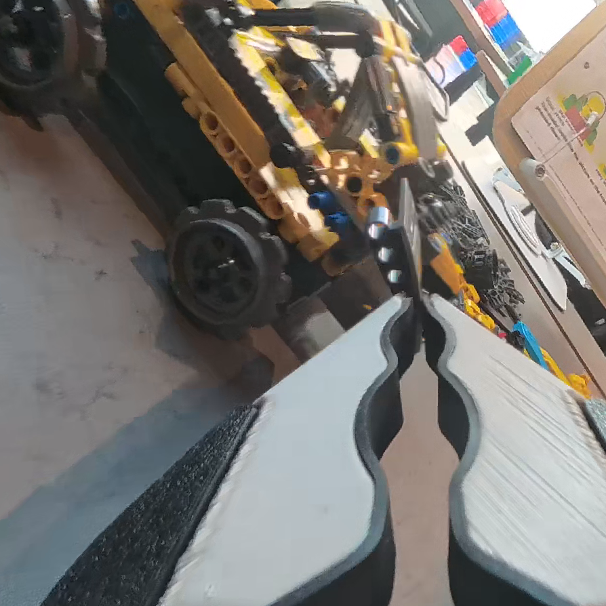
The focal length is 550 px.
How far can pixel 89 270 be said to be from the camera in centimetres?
17.0

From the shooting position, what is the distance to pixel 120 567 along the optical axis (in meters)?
0.072

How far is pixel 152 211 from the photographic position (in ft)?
0.666

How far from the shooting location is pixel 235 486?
0.081 meters

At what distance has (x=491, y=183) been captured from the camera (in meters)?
0.708

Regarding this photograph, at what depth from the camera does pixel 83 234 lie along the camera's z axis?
0.580 ft
